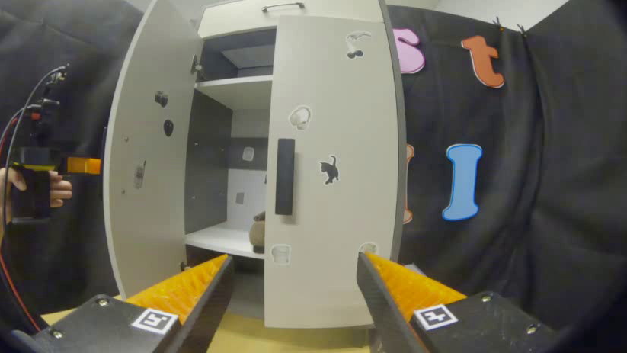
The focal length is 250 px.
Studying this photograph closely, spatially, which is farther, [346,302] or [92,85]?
[92,85]

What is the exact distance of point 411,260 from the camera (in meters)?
0.826

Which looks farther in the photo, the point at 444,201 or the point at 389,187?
the point at 444,201

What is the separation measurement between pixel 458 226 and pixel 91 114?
1640 millimetres

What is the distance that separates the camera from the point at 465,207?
0.784 metres

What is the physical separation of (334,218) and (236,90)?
1.575 feet

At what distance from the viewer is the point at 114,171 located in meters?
0.306

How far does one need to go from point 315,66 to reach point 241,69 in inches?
19.90

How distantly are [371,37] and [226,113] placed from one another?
54.1 cm

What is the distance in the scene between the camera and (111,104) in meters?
0.799

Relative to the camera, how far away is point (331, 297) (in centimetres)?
42.9

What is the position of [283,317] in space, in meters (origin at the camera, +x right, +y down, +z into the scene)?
(-0.052, 0.318, 0.403)

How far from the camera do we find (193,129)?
0.575 metres

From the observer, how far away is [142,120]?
368mm

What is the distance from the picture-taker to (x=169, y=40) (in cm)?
39.5

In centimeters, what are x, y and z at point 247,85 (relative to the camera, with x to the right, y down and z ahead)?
(-17.4, -27.7, 59.2)

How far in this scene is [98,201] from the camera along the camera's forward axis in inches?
29.31

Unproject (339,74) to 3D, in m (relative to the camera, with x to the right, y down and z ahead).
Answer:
(0.053, -0.220, 0.427)

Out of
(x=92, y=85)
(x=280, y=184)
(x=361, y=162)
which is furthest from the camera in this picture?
(x=92, y=85)

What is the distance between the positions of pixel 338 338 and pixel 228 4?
1.174 metres

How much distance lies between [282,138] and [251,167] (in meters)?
0.453

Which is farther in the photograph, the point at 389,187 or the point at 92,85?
the point at 92,85

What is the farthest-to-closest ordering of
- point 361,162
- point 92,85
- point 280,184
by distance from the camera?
point 92,85 → point 361,162 → point 280,184
